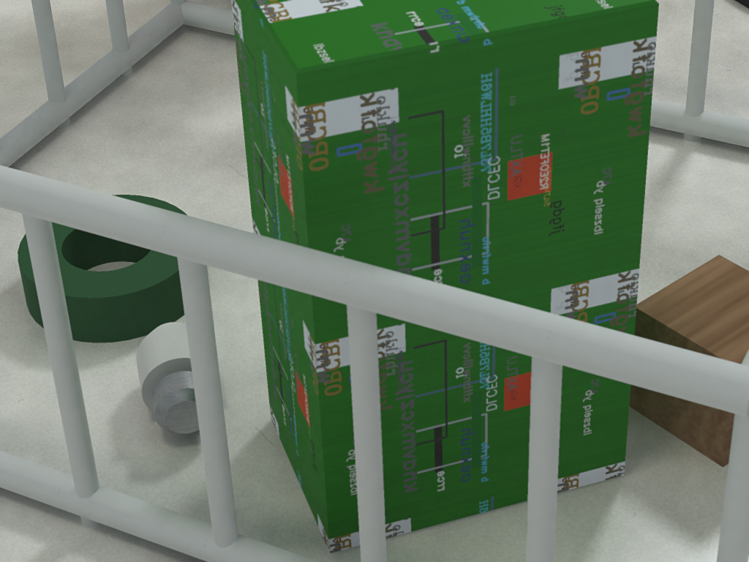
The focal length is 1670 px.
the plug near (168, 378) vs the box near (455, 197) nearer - the box
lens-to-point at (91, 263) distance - 0.599 metres
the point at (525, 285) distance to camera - 0.448 metres
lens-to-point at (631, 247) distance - 0.452 metres
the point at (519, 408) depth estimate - 0.473 metres
